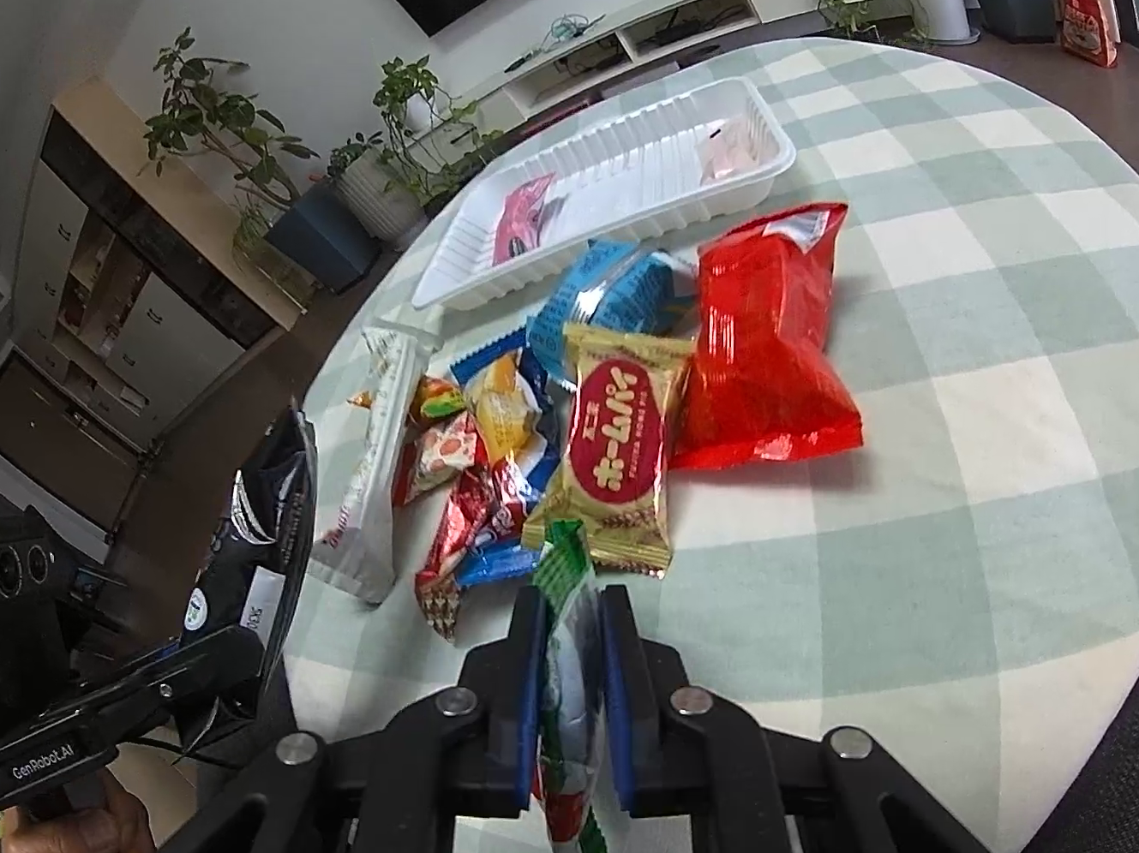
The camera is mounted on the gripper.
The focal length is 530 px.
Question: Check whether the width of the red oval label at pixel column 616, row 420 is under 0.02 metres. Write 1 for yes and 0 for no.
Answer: 0

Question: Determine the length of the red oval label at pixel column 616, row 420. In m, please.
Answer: ~0.053 metres

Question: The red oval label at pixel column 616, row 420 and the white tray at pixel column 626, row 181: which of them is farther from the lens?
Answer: the white tray

